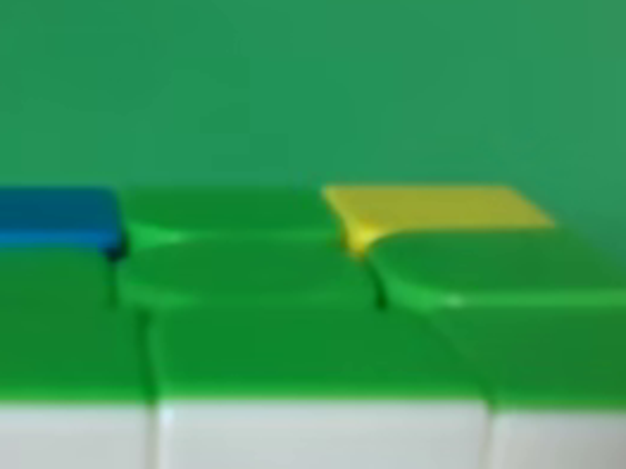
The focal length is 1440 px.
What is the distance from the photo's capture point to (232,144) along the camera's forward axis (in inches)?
13.30

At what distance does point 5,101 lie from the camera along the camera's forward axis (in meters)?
0.331

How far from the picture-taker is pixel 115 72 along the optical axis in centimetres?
33.8

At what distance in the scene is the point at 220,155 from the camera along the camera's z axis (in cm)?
33.7

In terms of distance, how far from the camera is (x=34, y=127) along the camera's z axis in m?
0.331

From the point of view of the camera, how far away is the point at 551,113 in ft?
1.153

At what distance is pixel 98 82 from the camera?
0.337 metres

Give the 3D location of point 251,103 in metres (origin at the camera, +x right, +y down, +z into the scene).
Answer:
(-0.015, -0.031, 0.341)

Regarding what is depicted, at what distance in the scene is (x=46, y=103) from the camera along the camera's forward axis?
0.333 meters

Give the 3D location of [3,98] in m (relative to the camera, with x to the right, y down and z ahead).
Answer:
(-0.071, -0.031, 0.331)

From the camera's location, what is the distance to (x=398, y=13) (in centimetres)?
35.2

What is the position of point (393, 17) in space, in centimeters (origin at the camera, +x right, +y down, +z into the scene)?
(1.9, -5.1, 35.2)
